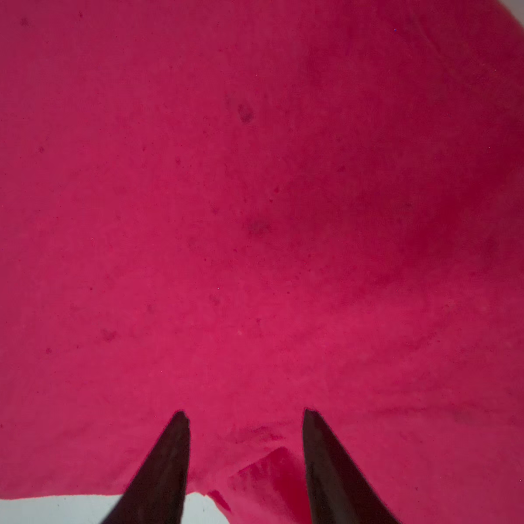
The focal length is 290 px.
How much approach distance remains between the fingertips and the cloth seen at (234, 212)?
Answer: Approx. 10.9 cm
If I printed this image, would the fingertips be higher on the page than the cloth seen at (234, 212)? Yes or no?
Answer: No
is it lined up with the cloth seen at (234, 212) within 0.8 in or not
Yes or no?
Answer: No
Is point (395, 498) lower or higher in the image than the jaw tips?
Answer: Lower
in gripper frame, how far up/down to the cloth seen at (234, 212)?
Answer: Up by 3.2 cm
